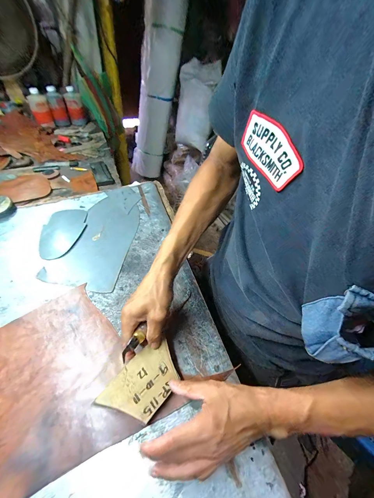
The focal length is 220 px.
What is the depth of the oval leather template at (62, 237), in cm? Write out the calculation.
Opposite edges: (81, 209), (43, 259)
Actual size: about 15.7 cm
Size in pixels = sqrt((81 - 43)^2 + (259 - 209)^2) = 63 px
Distance = focal length * actual size / size in pixels = 220 * 15.7 / 63 = 54.8 cm
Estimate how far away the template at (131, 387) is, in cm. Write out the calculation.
Opposite edges: (166, 339), (108, 408)
Actual size: about 13.0 cm
Size in pixels = sqrt((166 - 108)^2 + (408 - 339)^2) = 90 px
Distance = focal length * actual size / size in pixels = 220 * 13.0 / 90 = 31.8 cm
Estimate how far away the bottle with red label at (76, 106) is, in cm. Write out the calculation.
Opposite edges: (68, 85), (81, 126)
Actual size: about 20.3 cm
Size in pixels = sqrt((81 - 68)^2 + (126 - 85)^2) = 43 px
Distance = focal length * actual size / size in pixels = 220 * 20.3 / 43 = 103.9 cm
